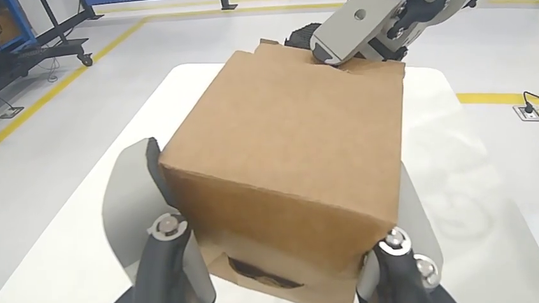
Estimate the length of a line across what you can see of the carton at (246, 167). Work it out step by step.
True size ≈ 7.5 cm
Edge pixels: (161, 153), (398, 193)
Apparent size = √((398 − 161)² + (193 − 153)²) = 240 px
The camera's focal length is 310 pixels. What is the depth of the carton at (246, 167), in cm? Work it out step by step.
Distance from the camera = focal length × true size / apparent size = 310 × 7.5 / 240 = 9.7 cm
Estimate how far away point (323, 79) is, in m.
0.131
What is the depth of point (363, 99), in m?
0.122
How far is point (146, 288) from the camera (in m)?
0.072
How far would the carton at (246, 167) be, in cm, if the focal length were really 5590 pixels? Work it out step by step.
Distance from the camera = focal length × true size / apparent size = 5590 × 7.5 / 240 = 174.7 cm
